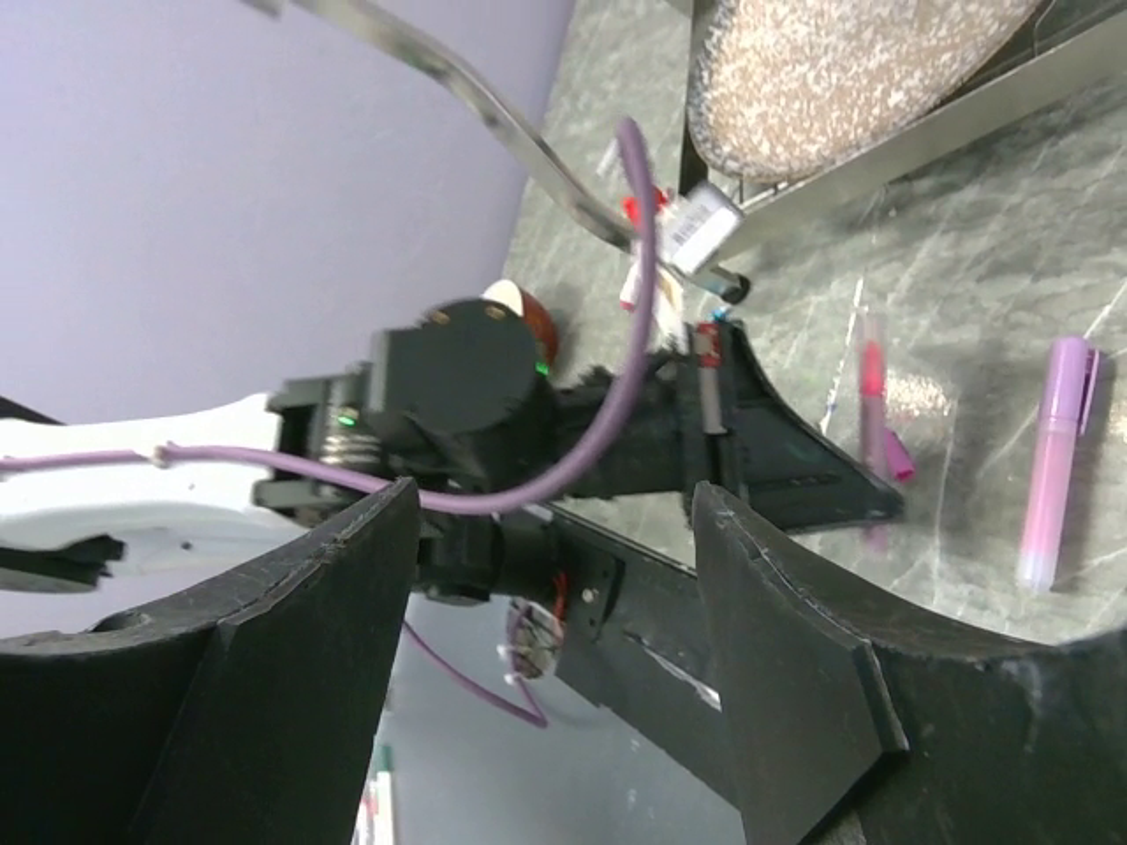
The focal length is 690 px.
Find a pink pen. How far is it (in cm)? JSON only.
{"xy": [1075, 361], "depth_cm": 30.9}
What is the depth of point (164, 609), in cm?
8.3
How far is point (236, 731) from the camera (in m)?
0.074
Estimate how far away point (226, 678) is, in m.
0.071
